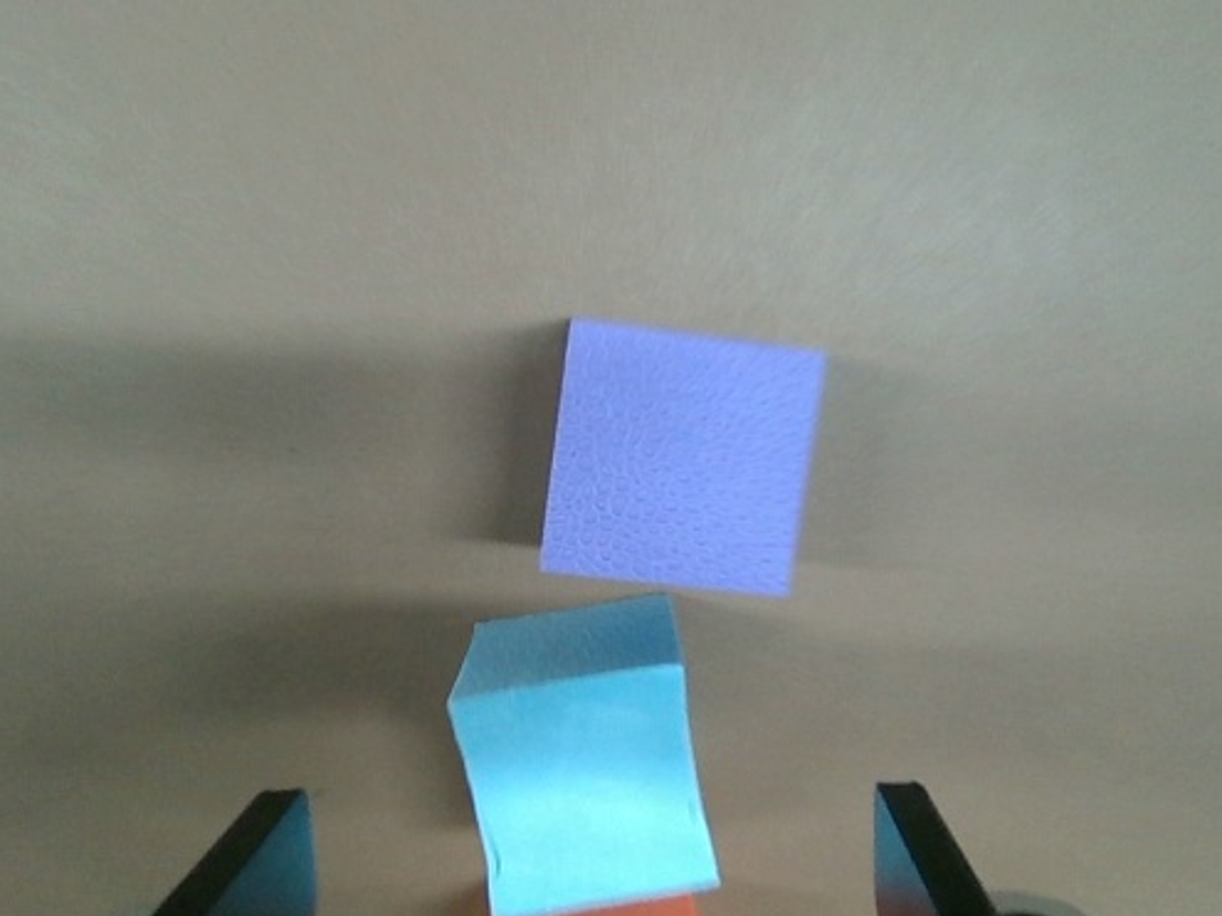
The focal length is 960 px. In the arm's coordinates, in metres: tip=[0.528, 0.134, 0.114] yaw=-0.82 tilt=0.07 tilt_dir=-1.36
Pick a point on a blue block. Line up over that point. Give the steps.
Blue block: at (566, 702)
Where the gripper would land: (593, 684)
Offset right in the image ≈ -0.006 m
Offset up in the image ≈ -0.004 m
Image right, in the arm's axes = (cos(yaw), sin(yaw)) = (cos(-0.82), sin(-0.82)) = (0.682, -0.731)
Image up, in the arm's axes = (-sin(yaw), cos(yaw)) = (0.731, 0.682)
Move = offset right × image right + offset up × image up = -0.006 × (0.682, -0.731) + (-0.004) × (0.731, 0.682) = (-0.007, 0.002) m
New position = tip + move = (0.528, 0.134) + (-0.007, 0.002) = (0.521, 0.136) m
Distance to move = √((-0.007)² + 0.002²) = 0.007 m
Already lined up (within 0.02 m)? 0.007 < 0.02, so yes
